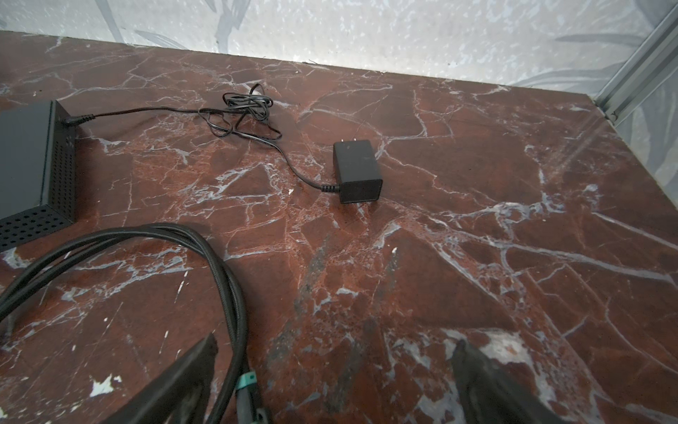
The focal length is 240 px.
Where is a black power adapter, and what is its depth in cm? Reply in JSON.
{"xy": [356, 168], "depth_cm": 20.0}
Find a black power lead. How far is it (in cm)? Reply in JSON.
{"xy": [253, 105], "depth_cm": 27.4}
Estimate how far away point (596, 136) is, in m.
0.270
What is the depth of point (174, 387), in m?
0.070
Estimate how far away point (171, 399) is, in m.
0.069
